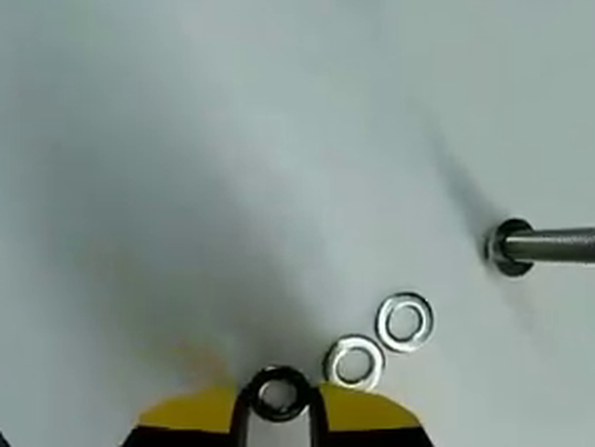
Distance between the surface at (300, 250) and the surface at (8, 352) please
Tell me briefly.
0.108 meters or so.
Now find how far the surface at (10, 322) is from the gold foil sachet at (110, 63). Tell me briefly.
This image doesn't seem to have a gold foil sachet in it.
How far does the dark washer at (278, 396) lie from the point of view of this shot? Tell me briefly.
Roughly 0.124 meters from the viewpoint.
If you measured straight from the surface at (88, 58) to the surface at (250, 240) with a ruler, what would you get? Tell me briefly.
Somewhere around 0.084 meters.
